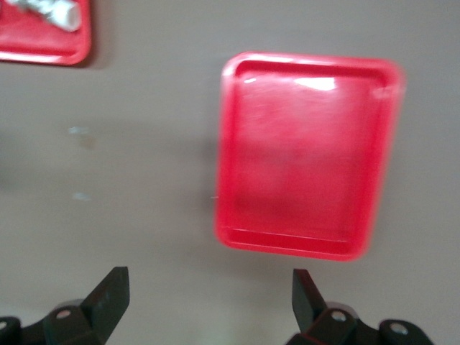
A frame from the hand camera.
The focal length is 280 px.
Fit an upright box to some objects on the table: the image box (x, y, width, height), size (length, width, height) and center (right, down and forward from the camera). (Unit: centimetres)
- red plastic tray: [216, 52, 188, 209]; [32.5, 26.3, 3.2]; [11.6, -1.9, 46.5] cm

